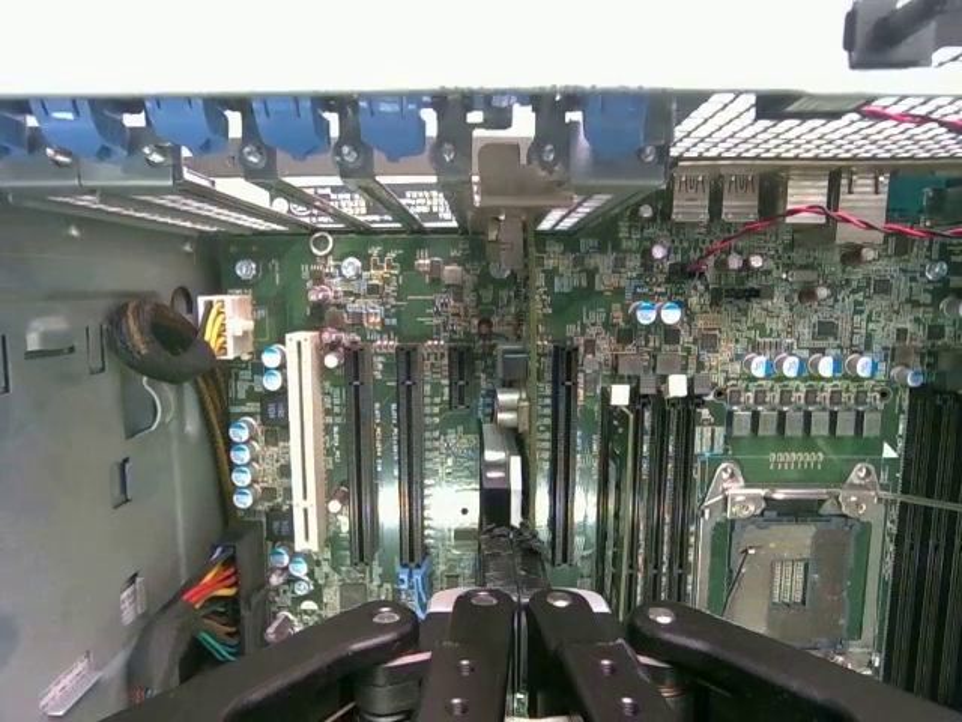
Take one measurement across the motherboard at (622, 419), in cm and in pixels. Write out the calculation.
Actual span ≈ 27.5 cm
Opposite edges: (229, 386), (906, 444)
Span in pixels = √((906 − 229)² + (444 − 386)²) = 679 px
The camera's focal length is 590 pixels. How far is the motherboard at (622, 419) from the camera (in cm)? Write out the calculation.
Depth = focal length × actual span ÷ span in pixels = 590 × 27.5 ÷ 679 = 23.9 cm
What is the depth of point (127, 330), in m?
0.172
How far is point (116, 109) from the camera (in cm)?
11.3
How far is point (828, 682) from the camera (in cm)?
8.2
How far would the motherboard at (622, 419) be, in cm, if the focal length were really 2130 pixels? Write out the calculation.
Depth = focal length × actual span ÷ span in pixels = 2130 × 27.5 ÷ 679 = 86.3 cm
